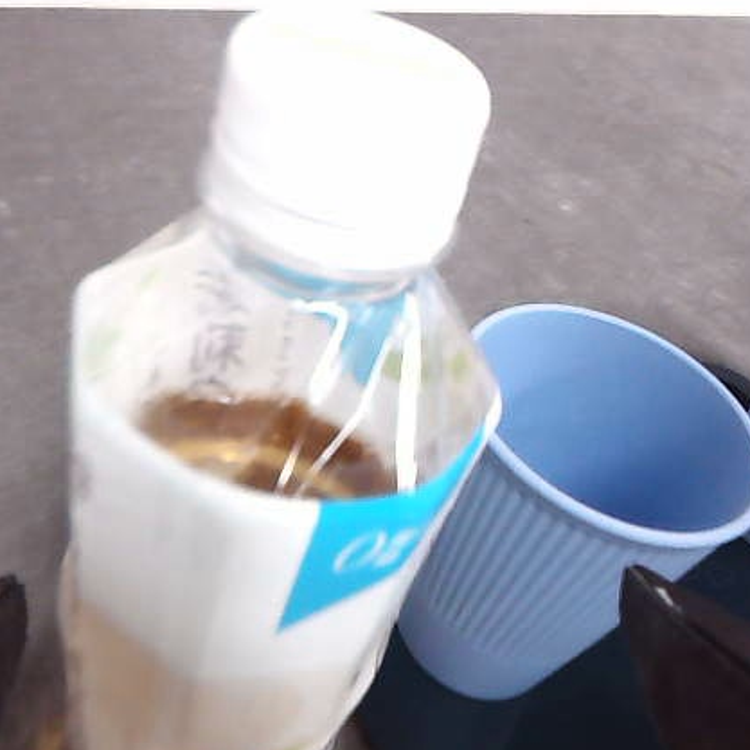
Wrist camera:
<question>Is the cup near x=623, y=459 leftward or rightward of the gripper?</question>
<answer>right</answer>
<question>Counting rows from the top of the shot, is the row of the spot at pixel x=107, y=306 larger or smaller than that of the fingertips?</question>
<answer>smaller</answer>
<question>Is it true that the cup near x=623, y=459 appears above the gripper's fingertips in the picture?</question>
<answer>yes</answer>
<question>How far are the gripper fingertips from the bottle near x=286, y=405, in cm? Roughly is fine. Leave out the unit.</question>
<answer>4</answer>
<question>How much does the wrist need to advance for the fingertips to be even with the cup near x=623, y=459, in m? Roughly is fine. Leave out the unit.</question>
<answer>0.13</answer>
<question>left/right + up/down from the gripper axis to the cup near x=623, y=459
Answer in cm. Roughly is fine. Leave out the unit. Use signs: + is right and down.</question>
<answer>9, 4</answer>
